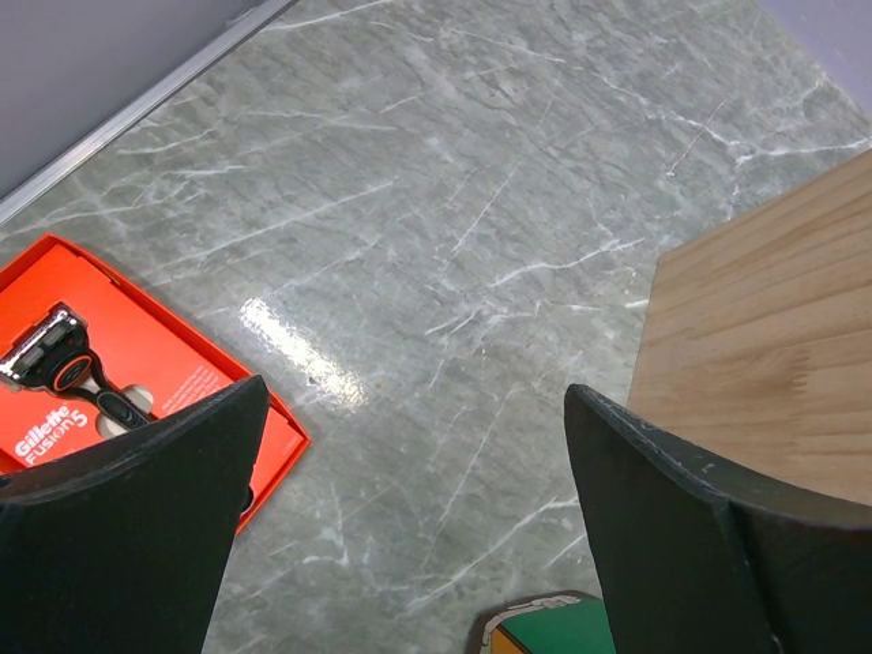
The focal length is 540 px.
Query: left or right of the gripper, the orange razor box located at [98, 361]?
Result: Left
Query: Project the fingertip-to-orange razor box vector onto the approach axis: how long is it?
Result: 0.076 m
